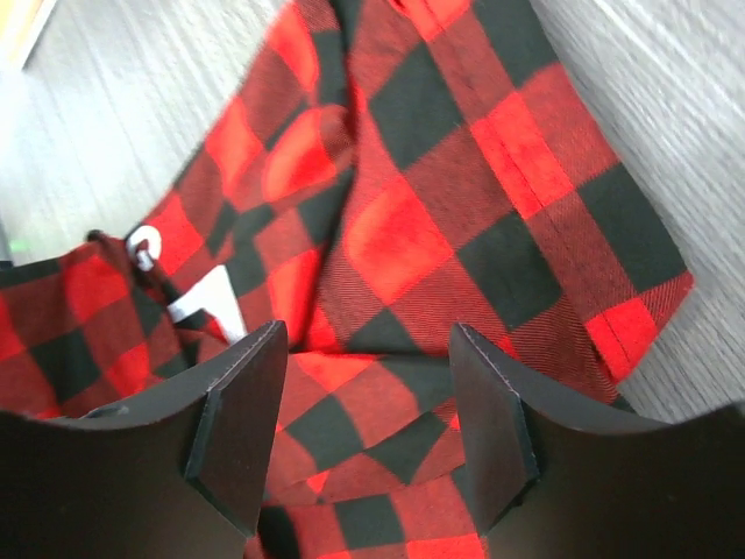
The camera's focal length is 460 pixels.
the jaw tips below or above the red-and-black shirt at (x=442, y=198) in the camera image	below
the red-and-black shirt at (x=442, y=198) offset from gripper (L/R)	1.2 in right
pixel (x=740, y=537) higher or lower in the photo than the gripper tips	lower
